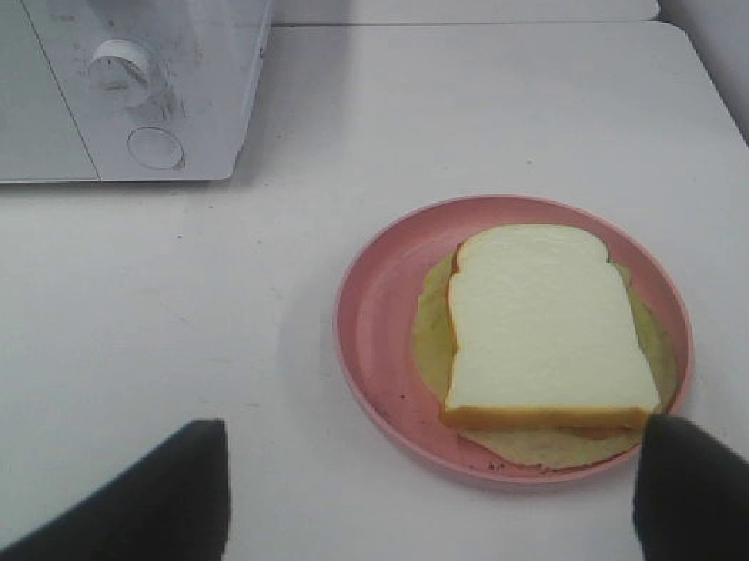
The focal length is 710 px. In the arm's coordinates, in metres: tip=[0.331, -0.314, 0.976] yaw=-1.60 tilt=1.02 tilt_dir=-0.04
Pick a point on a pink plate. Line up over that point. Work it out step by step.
Pink plate: pixel (371, 313)
Spot straight below the gripper: below the picture
Offset right in the picture: about -0.028 m
Offset up in the picture: about 0.208 m
Picture right, in the arm's axes = (cos(yaw), sin(yaw)) = (cos(-1.60), sin(-1.60)) = (-0.029, -1.000)
Picture up, in the arm's axes = (-sin(yaw), cos(yaw)) = (1.000, -0.029)
Move = offset right * picture right + offset up * picture up = -0.028 * (-0.029, -1.000) + 0.208 * (1.000, -0.029) = (0.209, 0.022) m
Target = tip + move = (0.331, -0.314) + (0.209, 0.022) = (0.540, -0.292) m
Length of the move = sqrt(0.209^2 + 0.022^2) = 0.210 m
Lined up before the move (within 0.02 m)? 0.210 >= 0.02, so no
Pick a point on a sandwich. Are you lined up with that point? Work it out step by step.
Sandwich: pixel (548, 327)
Spot straight below the gripper: below the picture
Offset right in the picture: about 0.071 m
Offset up in the picture: about 0.166 m
Picture right, in the arm's axes = (cos(yaw), sin(yaw)) = (cos(-1.60), sin(-1.60)) = (-0.029, -1.000)
Picture up, in the arm's axes = (-sin(yaw), cos(yaw)) = (1.000, -0.029)
Move = offset right * picture right + offset up * picture up = 0.071 * (-0.029, -1.000) + 0.166 * (1.000, -0.029) = (0.164, -0.076) m
Target = tip + move = (0.331, -0.314) + (0.164, -0.076) = (0.495, -0.390) m
Length of the move = sqrt(0.164^2 + (-0.076)^2) = 0.181 m
Lined up (within 0.02 m)? 0.181 >= 0.02, so no
